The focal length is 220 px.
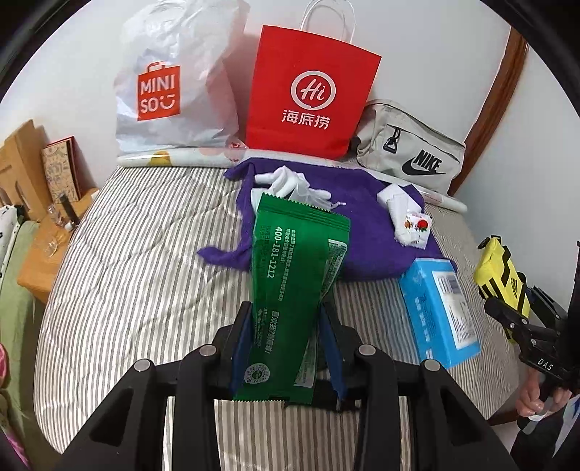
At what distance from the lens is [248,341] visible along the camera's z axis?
0.317 ft

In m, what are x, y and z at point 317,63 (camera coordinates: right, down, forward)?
(0.054, -0.336, 0.289)

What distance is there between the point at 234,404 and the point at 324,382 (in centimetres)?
9.8

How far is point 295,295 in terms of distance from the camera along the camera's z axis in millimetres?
103

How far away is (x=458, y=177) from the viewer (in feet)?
1.97

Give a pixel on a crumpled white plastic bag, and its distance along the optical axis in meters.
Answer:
(290,185), 0.317 meters

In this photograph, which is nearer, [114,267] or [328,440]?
[328,440]

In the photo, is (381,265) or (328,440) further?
(381,265)

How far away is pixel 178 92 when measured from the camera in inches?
10.07

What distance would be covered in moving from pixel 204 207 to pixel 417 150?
1.548 feet

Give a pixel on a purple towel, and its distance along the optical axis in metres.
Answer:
[366,232], 0.352 metres

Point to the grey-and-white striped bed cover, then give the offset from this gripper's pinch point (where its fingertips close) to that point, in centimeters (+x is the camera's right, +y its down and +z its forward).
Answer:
(138, 261), offset (-19.4, -2.2, 11.5)

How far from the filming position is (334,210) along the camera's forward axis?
0.36 m

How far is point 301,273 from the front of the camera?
0.327ft

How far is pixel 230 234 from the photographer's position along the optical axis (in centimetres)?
30.2

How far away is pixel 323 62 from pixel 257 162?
0.23 metres

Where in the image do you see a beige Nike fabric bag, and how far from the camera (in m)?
(410,152), 0.419 m

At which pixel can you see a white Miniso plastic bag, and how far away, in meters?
(174, 83), 0.243 meters

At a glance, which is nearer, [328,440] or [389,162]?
[328,440]

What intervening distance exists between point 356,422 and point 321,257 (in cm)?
21.6

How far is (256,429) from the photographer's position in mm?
168

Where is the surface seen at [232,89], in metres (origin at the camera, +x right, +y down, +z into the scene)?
(-0.108, -0.324, 0.348)
